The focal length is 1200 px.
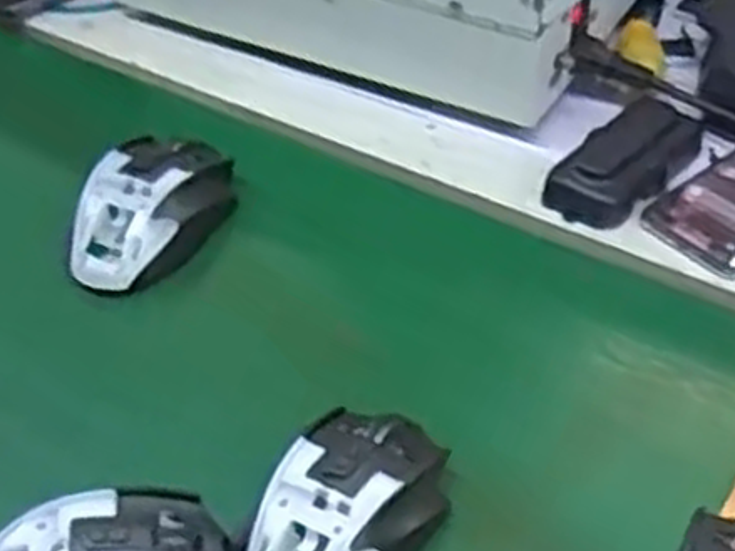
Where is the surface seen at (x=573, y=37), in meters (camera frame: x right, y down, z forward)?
(0.123, -0.142, 0.726)

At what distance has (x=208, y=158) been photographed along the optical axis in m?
0.708

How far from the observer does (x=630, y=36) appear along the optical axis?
2.540 feet

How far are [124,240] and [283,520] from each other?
22.1 cm

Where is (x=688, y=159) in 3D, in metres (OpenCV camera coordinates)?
(0.191, -0.068, 0.716)

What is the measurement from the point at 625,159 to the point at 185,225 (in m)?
0.252

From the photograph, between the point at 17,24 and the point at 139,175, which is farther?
the point at 17,24

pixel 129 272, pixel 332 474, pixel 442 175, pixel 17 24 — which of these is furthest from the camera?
pixel 17 24

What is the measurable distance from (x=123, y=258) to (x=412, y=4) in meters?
0.229

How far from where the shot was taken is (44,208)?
2.436 feet

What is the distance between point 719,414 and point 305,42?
365 mm

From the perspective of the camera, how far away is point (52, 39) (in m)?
0.861

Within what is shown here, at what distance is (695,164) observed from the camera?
712 millimetres

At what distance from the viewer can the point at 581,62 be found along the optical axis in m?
0.744

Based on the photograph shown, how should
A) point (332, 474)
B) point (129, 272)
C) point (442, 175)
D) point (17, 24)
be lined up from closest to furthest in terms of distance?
1. point (332, 474)
2. point (129, 272)
3. point (442, 175)
4. point (17, 24)

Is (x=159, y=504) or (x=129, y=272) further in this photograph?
(x=129, y=272)

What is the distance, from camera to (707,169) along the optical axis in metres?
0.695

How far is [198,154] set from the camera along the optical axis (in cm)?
70.6

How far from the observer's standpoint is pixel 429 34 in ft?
2.383

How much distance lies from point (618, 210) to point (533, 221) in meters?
0.048

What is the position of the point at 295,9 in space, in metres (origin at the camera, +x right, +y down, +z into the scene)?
(-0.046, -0.168, 0.770)

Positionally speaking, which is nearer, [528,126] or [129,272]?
[129,272]

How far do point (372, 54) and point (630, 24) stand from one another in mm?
169
